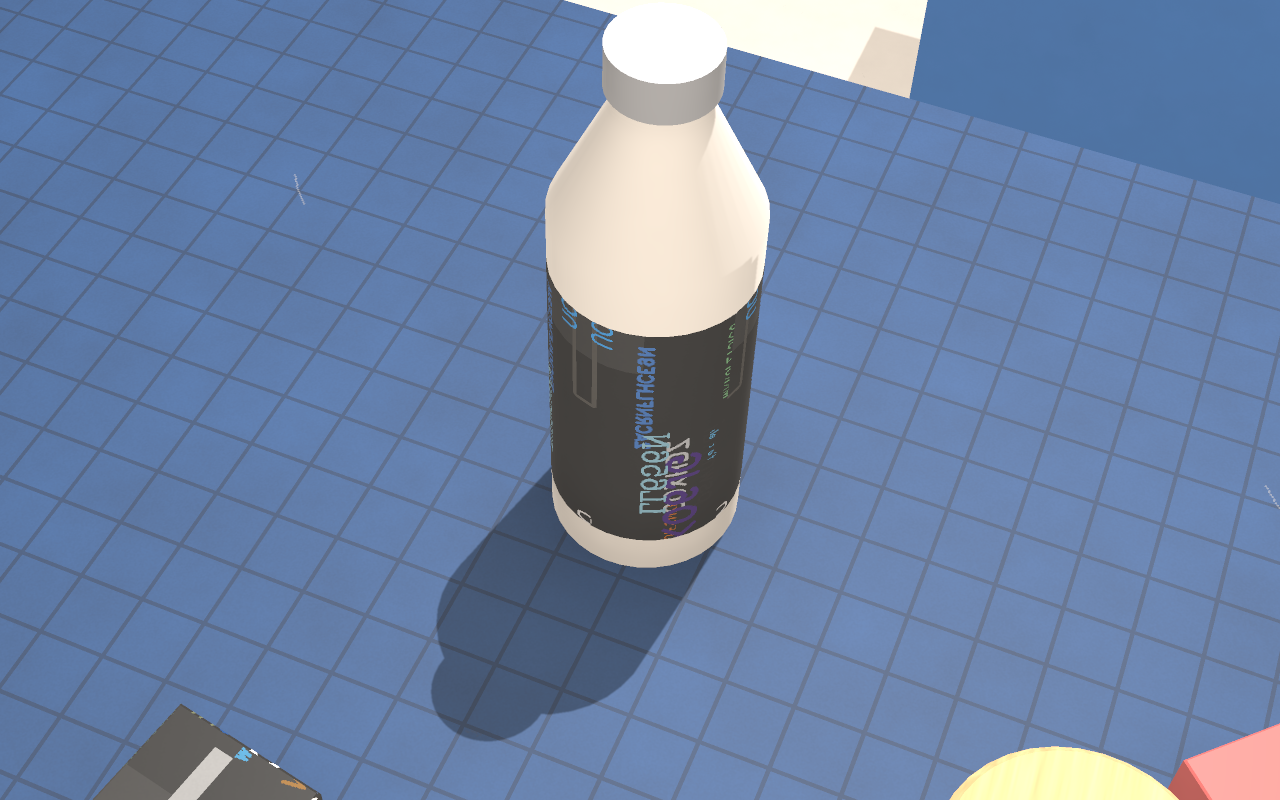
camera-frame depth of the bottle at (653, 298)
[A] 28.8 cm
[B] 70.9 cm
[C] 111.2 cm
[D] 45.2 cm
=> D
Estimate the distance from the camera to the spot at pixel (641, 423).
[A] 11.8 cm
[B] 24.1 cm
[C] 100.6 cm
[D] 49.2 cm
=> D
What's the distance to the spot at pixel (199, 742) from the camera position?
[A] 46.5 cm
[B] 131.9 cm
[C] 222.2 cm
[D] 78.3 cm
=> A
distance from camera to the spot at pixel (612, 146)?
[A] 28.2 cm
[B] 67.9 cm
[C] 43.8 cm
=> C
